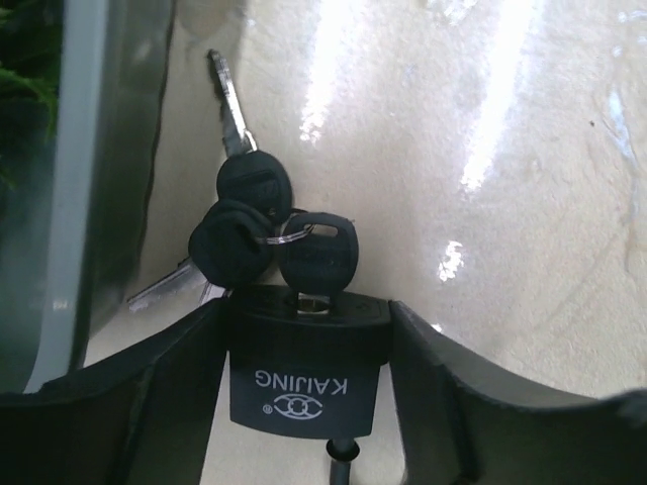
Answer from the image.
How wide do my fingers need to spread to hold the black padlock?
I'd say 0.049 metres.
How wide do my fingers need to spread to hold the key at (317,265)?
Just about 0.026 metres.
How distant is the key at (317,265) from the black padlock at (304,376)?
Around 0.036 metres.
